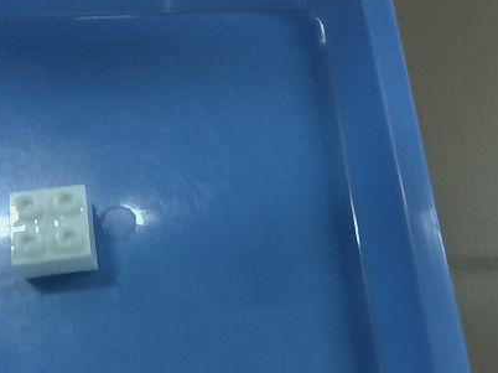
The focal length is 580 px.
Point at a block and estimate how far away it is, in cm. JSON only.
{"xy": [51, 218], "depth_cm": 23.9}
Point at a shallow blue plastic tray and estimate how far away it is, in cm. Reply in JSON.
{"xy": [222, 89], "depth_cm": 28.6}
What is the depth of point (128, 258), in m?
0.256
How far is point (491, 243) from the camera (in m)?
0.267
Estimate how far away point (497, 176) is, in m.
0.279
